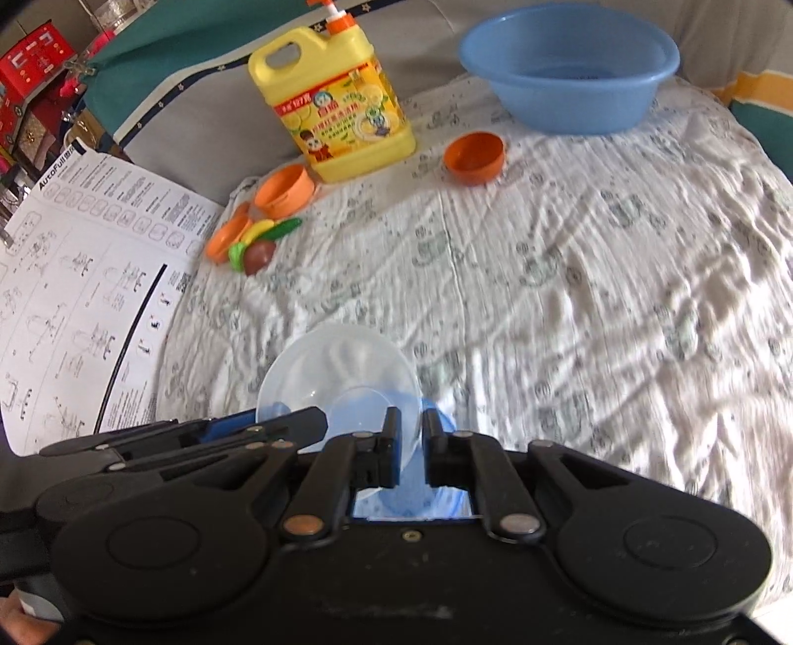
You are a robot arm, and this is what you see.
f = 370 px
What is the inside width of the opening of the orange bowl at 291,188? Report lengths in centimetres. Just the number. 8.8
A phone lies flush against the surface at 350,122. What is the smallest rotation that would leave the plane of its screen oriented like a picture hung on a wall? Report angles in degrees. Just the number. 3
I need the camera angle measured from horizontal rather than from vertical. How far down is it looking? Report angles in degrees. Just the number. 50
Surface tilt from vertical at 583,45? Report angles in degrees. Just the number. 3
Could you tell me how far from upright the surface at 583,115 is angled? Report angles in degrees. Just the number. 22
